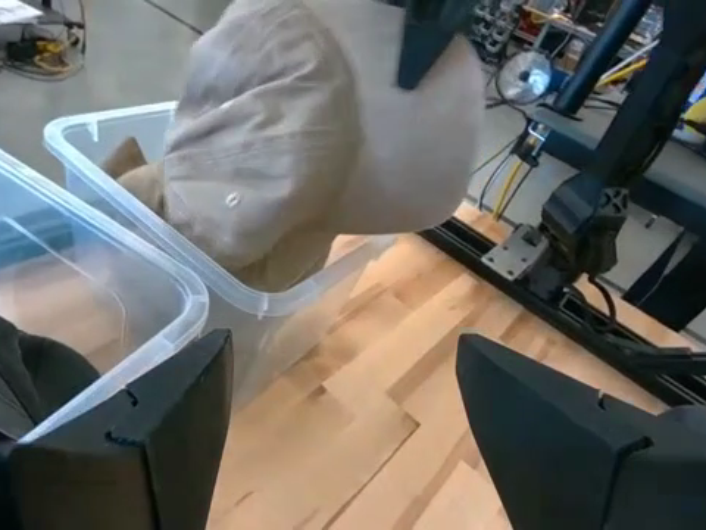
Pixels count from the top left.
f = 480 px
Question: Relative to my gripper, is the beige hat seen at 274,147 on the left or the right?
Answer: left

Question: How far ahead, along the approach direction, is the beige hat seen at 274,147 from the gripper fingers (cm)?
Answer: 21.2cm

